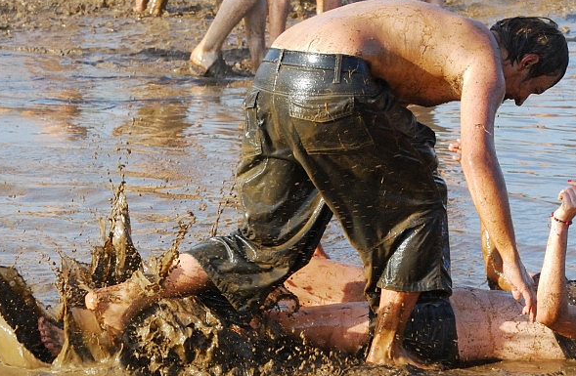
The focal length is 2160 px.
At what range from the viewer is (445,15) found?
6.85m

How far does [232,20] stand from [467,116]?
9.07 metres

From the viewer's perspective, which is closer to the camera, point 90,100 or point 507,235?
point 507,235

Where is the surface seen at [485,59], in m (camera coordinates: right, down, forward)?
(0.61, -0.40, 6.63)

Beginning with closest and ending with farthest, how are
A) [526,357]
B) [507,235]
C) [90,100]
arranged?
[507,235] → [526,357] → [90,100]

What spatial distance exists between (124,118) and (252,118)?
7.68 m

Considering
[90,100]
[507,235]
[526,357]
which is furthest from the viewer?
[90,100]

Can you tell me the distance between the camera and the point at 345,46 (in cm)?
670

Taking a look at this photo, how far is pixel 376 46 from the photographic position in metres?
6.75

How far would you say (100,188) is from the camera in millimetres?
11272

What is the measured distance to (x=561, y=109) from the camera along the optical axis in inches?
635

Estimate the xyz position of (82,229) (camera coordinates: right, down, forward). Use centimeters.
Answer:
(-95, 19, 1000)

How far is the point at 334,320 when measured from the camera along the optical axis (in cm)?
784

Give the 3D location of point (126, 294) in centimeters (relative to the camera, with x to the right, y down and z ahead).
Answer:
(-55, 36, 733)

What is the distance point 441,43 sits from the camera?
22.0ft

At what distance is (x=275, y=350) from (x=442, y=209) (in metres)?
0.95

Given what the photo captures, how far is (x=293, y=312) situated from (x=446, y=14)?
4.84ft

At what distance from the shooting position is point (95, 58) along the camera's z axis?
63.1 feet

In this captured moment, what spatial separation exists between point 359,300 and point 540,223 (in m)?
2.87

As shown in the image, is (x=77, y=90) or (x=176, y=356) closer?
(x=176, y=356)

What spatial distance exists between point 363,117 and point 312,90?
0.18m

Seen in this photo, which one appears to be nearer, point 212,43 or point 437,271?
point 437,271

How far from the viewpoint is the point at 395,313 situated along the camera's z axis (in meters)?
7.38
